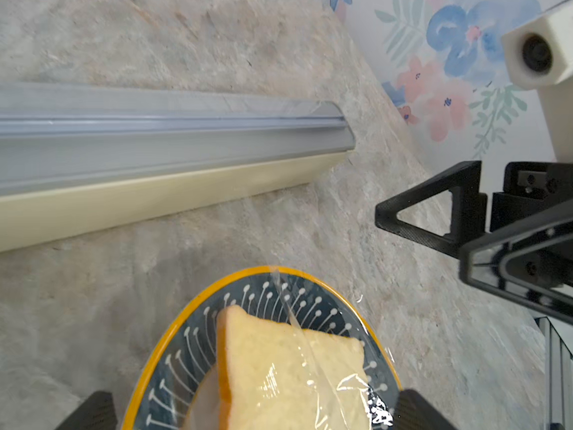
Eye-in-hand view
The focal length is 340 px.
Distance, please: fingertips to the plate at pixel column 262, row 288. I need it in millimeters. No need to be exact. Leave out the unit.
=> 114
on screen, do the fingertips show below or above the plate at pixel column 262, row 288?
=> below
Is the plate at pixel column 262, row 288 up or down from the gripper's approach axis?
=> down
